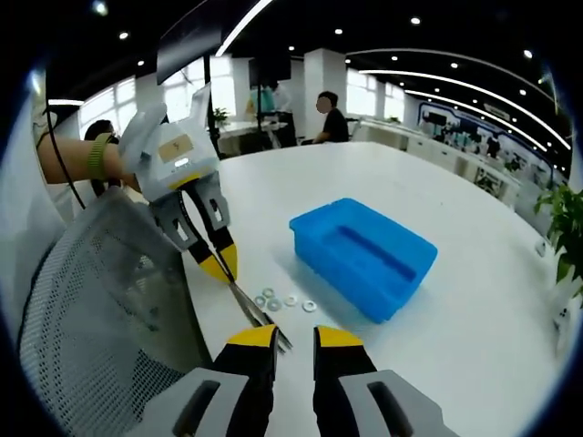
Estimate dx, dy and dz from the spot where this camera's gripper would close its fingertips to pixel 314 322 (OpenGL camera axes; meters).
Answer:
(0.018, -0.035, -0.067)

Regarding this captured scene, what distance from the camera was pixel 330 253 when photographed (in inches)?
8.10

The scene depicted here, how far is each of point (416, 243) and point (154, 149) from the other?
0.988 feet

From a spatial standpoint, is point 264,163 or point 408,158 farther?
point 408,158

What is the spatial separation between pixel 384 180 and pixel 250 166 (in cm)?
44.2

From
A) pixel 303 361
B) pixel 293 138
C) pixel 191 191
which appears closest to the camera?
pixel 303 361

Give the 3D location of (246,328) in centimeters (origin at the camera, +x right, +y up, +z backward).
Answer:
(-5.1, -10.3, -18.6)

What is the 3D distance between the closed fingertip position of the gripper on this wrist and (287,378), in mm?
76

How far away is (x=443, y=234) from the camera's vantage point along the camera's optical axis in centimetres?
31.4

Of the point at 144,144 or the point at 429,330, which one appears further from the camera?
the point at 429,330

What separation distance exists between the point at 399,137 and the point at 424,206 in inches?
145.82

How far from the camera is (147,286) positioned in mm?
187

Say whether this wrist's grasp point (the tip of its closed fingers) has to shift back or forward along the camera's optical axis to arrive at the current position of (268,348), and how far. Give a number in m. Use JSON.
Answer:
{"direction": "back", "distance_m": 0.049}

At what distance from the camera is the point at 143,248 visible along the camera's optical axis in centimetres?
21.3

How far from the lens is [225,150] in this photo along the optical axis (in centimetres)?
278.7

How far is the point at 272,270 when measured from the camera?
0.25m

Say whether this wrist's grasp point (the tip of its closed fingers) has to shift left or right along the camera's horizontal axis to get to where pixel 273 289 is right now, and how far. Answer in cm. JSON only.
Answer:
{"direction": "left", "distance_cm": 2.9}

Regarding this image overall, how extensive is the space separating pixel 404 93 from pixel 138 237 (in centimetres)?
771.2

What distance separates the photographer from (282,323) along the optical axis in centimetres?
19.2

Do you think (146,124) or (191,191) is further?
(191,191)

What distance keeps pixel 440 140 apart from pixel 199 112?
5553mm

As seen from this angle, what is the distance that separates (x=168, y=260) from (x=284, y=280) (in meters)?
0.19

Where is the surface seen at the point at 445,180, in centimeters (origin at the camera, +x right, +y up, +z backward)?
(63.5, 22.1, -59.8)

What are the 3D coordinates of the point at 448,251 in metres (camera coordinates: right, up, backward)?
(0.287, -0.034, -0.272)

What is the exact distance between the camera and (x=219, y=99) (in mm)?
3150

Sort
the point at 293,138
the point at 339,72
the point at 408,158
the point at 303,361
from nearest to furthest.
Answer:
the point at 303,361 → the point at 408,158 → the point at 293,138 → the point at 339,72

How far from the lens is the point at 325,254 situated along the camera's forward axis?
0.697 feet
